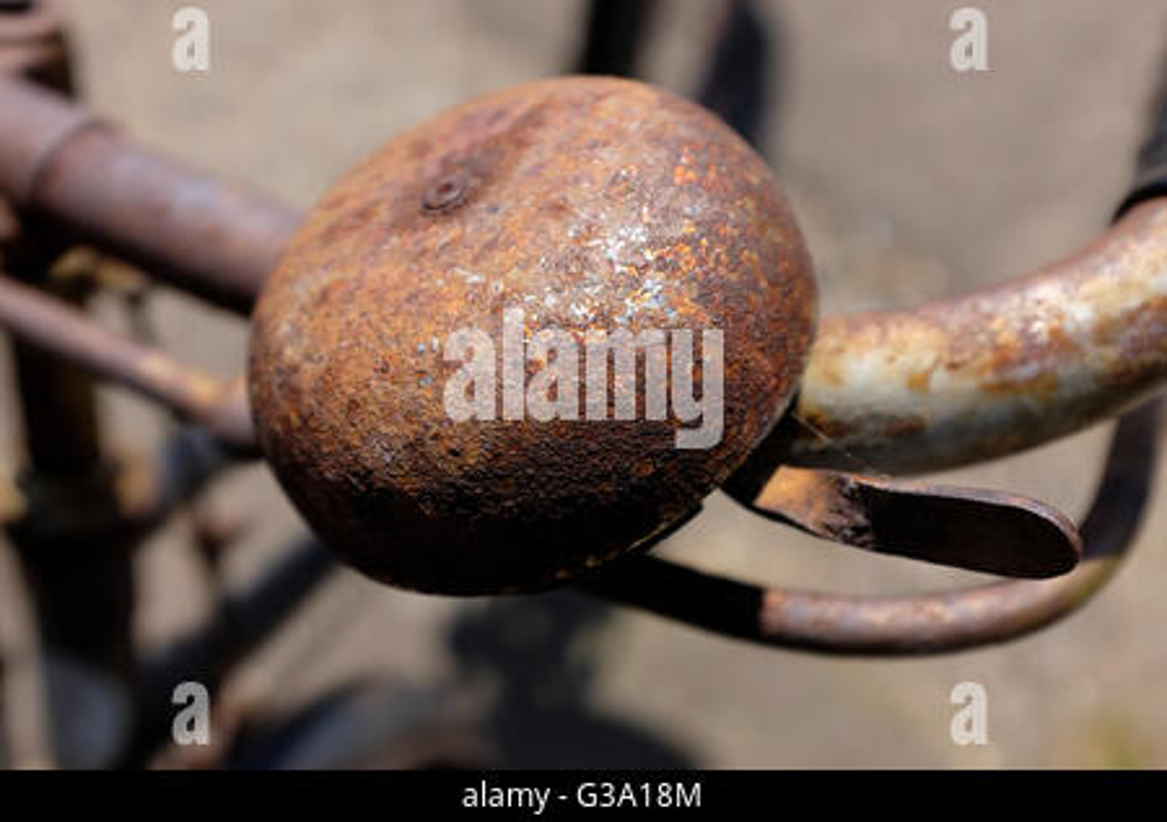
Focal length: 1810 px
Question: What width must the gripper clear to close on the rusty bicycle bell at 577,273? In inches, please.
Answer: Approximately 2.1 inches

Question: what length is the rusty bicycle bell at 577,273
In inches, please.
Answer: Approximately 3.3 inches

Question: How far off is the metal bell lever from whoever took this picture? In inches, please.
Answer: Approximately 7.1 inches

